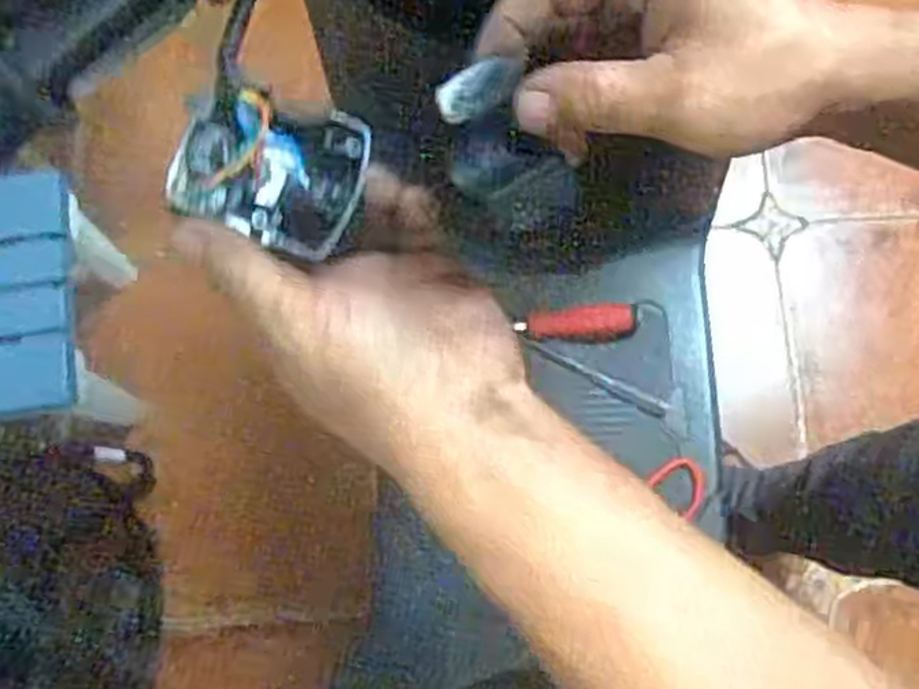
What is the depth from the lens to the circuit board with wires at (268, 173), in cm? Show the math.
Edge pixels: (177, 147), (360, 206)
Actual span across the view ≈ 6.6 cm
Span in pixels = √((360 - 177)² + (206 - 147)²) = 192 px
Focal length ≈ 930 px
Depth = focal length × actual span / span in pixels = 930 × 6.6 / 192 = 32.0 cm
